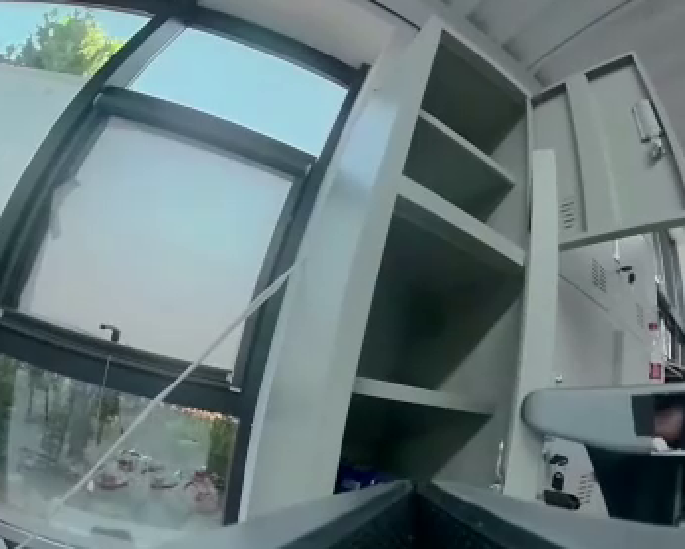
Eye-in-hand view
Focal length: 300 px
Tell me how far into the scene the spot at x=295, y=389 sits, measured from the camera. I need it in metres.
0.382

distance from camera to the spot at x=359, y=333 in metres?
0.289

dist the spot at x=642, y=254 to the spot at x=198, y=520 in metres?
1.678

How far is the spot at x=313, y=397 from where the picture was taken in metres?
0.288

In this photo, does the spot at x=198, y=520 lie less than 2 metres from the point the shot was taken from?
yes

